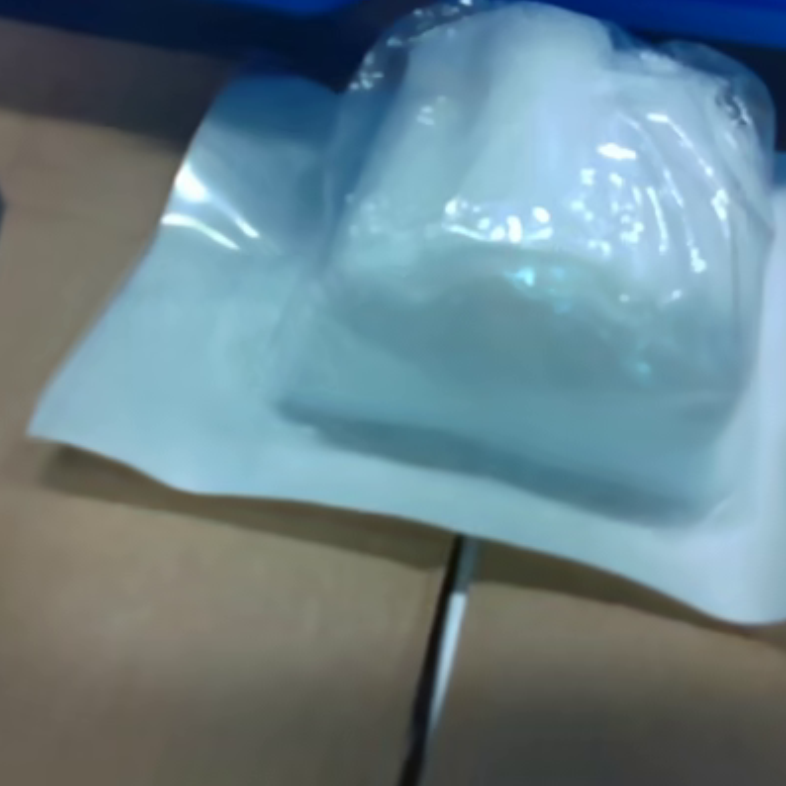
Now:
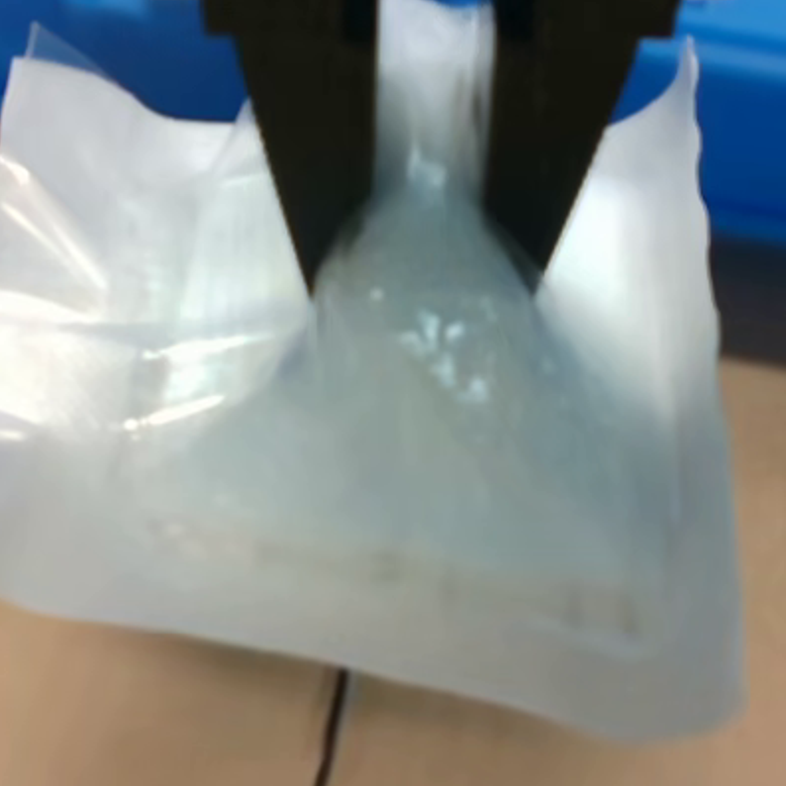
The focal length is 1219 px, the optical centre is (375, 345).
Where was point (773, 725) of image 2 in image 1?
out of view
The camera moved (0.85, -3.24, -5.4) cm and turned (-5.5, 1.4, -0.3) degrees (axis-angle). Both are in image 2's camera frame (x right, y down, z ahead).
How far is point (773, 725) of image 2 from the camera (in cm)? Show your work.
Same point in image 1: out of view, so can't triangulate
Depth: about 18.4 cm
